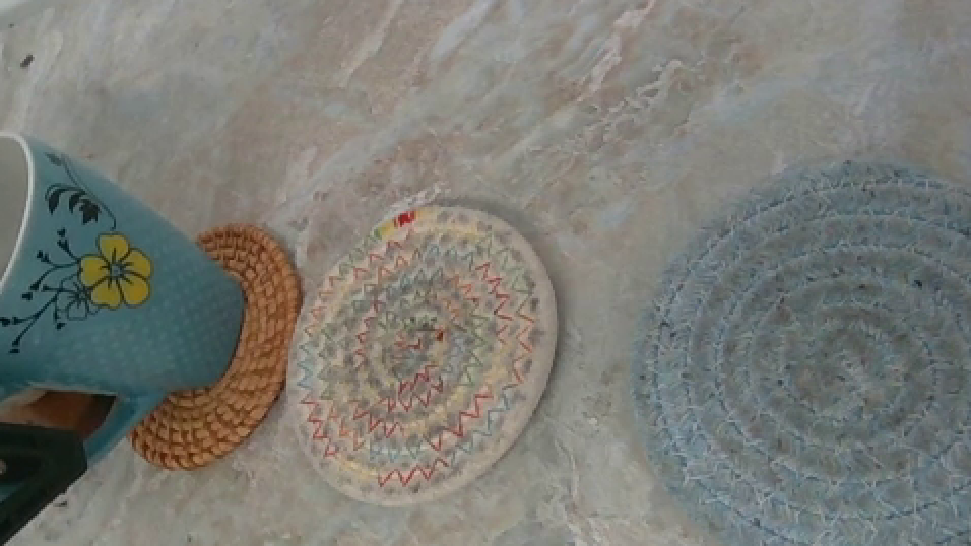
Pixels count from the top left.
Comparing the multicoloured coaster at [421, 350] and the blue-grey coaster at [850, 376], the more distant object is the multicoloured coaster.
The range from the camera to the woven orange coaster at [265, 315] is 32.1cm.
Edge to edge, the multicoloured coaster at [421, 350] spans 10.6cm.
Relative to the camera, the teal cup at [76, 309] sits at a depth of 25.2cm.
